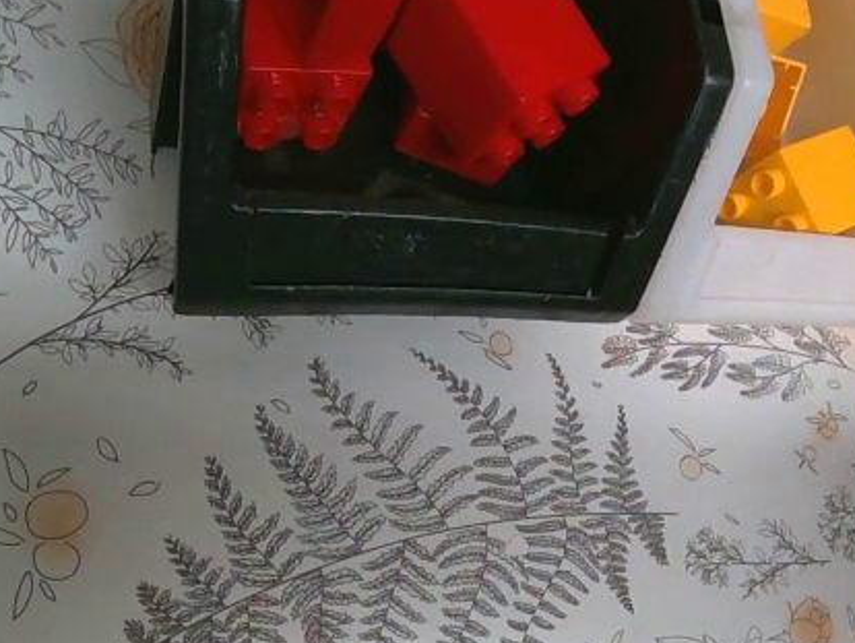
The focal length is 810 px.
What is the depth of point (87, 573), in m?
0.179
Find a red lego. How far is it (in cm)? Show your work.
Position in the image: (498, 56)
Endpoints: (417, 101), (573, 1)
Size in the image = sqrt((573 - 417)**2 + (101 - 1)**2) = 185 px
Actual size ~ 4.5 cm
Depth = focal length * actual size / size in the image = 810 * 4.5 / 185 = 19.7 cm
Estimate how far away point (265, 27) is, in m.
0.187
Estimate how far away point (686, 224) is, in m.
0.203
